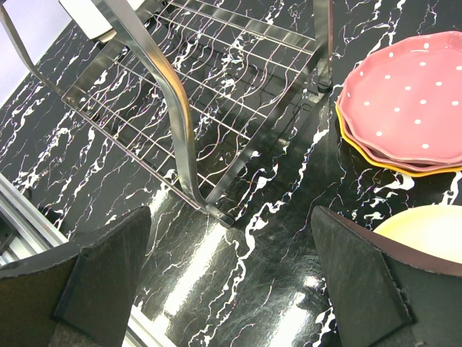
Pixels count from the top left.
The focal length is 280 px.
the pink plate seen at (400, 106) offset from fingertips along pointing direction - 21.3cm
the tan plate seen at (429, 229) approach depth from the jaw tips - 7.6cm
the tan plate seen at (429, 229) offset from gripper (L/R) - 22.4cm to the right
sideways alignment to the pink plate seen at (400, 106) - 21.3cm to the right
